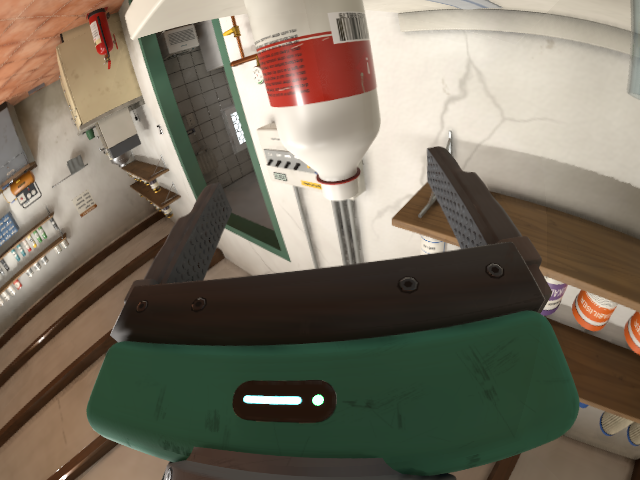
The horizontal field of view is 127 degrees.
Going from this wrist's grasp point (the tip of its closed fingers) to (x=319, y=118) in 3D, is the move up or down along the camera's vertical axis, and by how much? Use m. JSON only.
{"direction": "up", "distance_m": 0.045}

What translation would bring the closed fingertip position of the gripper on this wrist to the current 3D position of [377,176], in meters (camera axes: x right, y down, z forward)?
(0.186, -0.175, 0.767)

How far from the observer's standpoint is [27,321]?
2.360m

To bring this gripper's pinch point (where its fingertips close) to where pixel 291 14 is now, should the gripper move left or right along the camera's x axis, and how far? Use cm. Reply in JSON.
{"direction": "left", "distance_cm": 1.8}

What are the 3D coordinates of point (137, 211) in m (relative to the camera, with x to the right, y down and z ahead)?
(-2.779, -0.434, 3.786)

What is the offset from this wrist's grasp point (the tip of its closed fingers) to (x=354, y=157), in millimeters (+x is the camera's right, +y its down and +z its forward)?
(24, -28, 54)

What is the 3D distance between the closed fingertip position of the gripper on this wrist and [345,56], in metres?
0.080

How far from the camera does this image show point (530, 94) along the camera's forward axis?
0.459 meters

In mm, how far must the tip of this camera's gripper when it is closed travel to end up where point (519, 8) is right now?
588

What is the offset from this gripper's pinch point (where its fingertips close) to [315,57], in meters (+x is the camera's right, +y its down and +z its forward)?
(-0.004, -0.076, -0.001)

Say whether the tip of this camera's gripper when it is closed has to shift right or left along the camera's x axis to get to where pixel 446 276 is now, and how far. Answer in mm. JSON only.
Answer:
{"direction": "right", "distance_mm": 26}

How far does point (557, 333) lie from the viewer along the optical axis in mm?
657

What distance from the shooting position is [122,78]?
1.763m

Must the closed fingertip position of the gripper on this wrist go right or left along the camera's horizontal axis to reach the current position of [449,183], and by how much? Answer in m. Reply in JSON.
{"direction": "right", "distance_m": 0.052}

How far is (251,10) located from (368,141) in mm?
122

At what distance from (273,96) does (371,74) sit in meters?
0.068

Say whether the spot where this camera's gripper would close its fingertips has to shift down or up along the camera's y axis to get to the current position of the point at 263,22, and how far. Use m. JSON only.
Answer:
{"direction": "up", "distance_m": 0.102}

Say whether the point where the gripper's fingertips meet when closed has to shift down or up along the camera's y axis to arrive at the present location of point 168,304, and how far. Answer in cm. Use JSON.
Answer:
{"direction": "down", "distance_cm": 5.0}

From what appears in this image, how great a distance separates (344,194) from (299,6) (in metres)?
0.146

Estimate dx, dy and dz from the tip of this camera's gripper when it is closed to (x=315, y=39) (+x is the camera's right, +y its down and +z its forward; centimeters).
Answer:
(-0.4, -8.5, -0.8)
